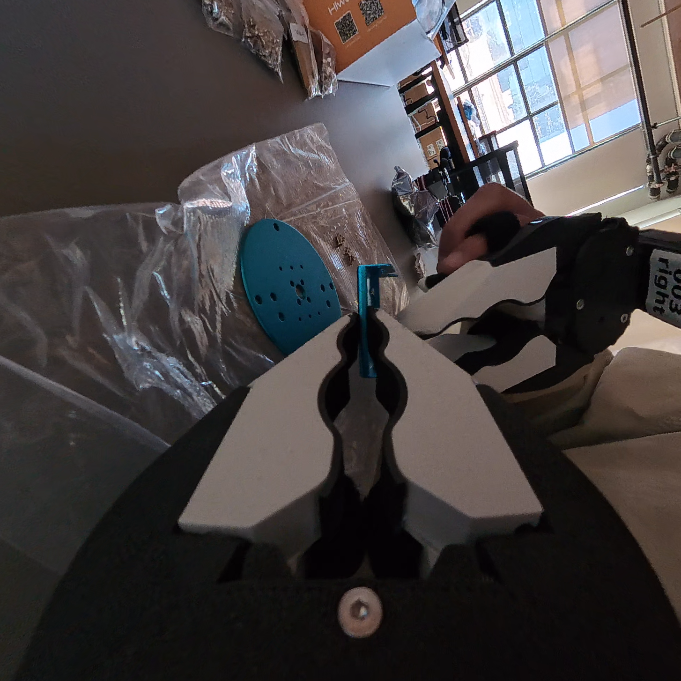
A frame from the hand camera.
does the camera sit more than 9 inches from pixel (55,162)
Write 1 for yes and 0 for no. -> 0
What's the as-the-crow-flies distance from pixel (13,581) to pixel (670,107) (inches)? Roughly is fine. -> ~277 inches
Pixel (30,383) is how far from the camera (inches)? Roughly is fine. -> ~3 inches
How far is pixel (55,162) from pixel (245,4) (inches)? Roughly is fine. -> ~7 inches
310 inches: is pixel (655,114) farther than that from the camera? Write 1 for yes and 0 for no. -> 0
